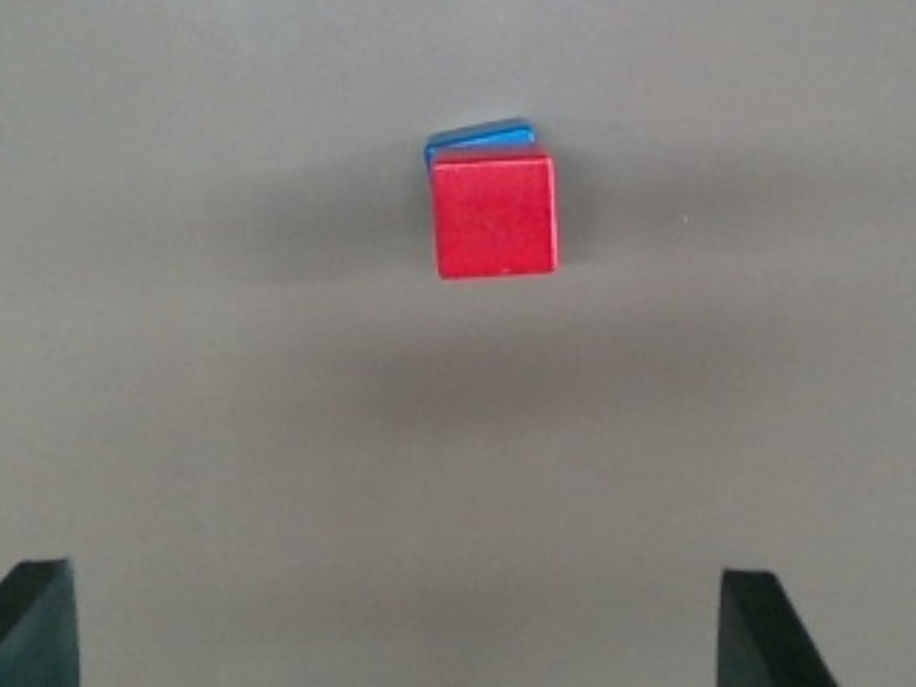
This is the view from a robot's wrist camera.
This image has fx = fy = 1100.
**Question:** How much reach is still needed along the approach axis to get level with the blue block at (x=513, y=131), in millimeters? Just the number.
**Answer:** 338

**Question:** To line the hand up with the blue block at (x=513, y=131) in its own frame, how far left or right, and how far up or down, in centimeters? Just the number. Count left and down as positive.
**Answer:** -2.9, -4.9

